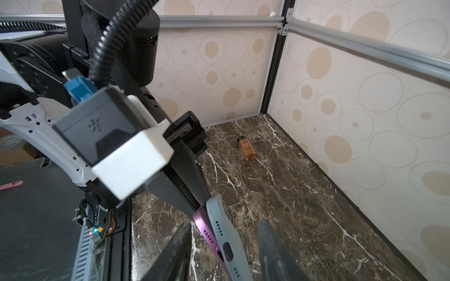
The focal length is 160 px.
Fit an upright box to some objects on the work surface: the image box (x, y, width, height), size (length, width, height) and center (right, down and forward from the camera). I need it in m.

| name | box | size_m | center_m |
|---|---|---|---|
| small orange bottle | [237, 136, 19, 25] | [0.096, 0.045, 0.044] | [0.086, 0.037, 0.682] |

